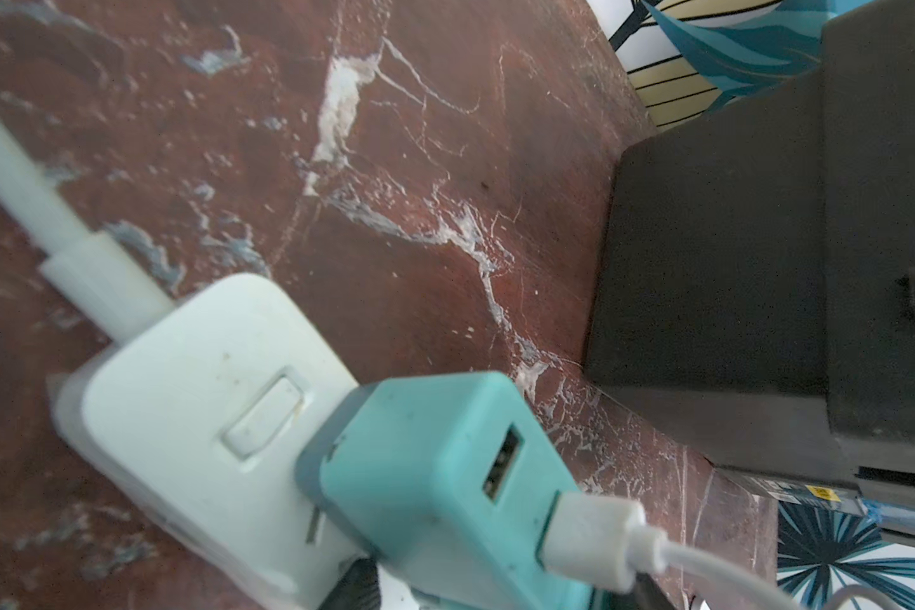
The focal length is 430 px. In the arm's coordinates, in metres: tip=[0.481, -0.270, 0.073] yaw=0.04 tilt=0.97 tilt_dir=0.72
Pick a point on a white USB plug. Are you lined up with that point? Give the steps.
White USB plug: pixel (591, 536)
Going straight down, the gripper lands at: (490, 573)
Gap right in the picture ≈ -0.007 m (as if seen from straight overhead; perspective puts the point's pixel right of the landing spot)
Gap up in the picture ≈ 0.016 m
Picture right, in the arm's axes = (cos(yaw), sin(yaw)) = (cos(0.04), sin(0.04)) = (0.999, 0.040)
Picture up, in the arm's axes = (-sin(yaw), cos(yaw)) = (-0.040, 0.999)
Move = gap right × picture right + gap up × picture up = -0.007 × (0.999, 0.040) + 0.016 × (-0.040, 0.999) = (-0.008, 0.016) m
Goal = tip + move = (0.481, -0.270) + (-0.008, 0.016) = (0.473, -0.254) m
Length of the move = √((-0.008)² + 0.016²) = 0.018 m
Lined up (within 0.02 m)? 0.018 < 0.02, so yes
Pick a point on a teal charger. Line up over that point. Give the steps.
Teal charger: pixel (429, 480)
Going straight down, the gripper lands at: (490, 573)
Gap right in the picture ≈ -0.031 m
Gap up in the picture ≈ 0.027 m
Picture right, in the arm's axes = (cos(yaw), sin(yaw)) = (cos(0.04), sin(0.04)) = (0.999, 0.040)
Picture up, in the arm's axes = (-sin(yaw), cos(yaw)) = (-0.040, 0.999)
Move = gap right × picture right + gap up × picture up = -0.031 × (0.999, 0.040) + 0.027 × (-0.040, 0.999) = (-0.032, 0.026) m
Goal = tip + move = (0.481, -0.270) + (-0.032, 0.026) = (0.449, -0.244) m
Length of the move = √((-0.032)² + 0.026²) = 0.041 m
Lined up before moving (within 0.02 m)? 0.041 ≥ 0.02, so no
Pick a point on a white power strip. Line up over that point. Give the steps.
White power strip: pixel (192, 374)
Going straight down, the gripper lands at: (490, 573)
Gap right in the picture ≈ -0.053 m
Gap up in the picture ≈ 0.042 m
Picture right, in the arm's axes = (cos(yaw), sin(yaw)) = (cos(0.04), sin(0.04)) = (0.999, 0.040)
Picture up, in the arm's axes = (-sin(yaw), cos(yaw)) = (-0.040, 0.999)
Move = gap right × picture right + gap up × picture up = -0.053 × (0.999, 0.040) + 0.042 × (-0.040, 0.999) = (-0.055, 0.040) m
Goal = tip + move = (0.481, -0.270) + (-0.055, 0.040) = (0.426, -0.230) m
Length of the move = √((-0.055)² + 0.040²) = 0.068 m
Lined up before moving (within 0.02 m)? 0.068 ≥ 0.02, so no
